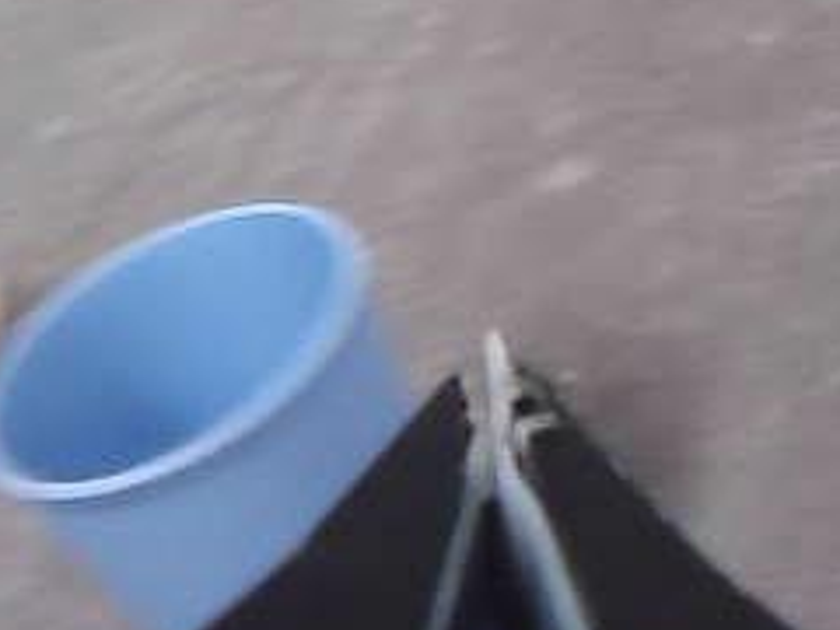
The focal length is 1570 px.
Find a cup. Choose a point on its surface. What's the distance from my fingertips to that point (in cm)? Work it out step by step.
Where the fingertips would meet: at (491, 415), depth ~ 13.4 cm
Cup: at (190, 404), depth ~ 35.6 cm
Forward = object depth - fingertip depth = 35.6 - 13.4 = 22.2 cm
Right of the fingertips ~ -6.8 cm
Down from the fingertips ~ 4.0 cm
Distance = sqrt(forward**2 + right**2 + down**2) = sqrt(22.2**2 + (-6.8)**2 + 4.0**2) = 23.6 cm
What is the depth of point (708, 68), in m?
0.536
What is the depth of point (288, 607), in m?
0.090
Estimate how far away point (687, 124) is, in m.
0.511
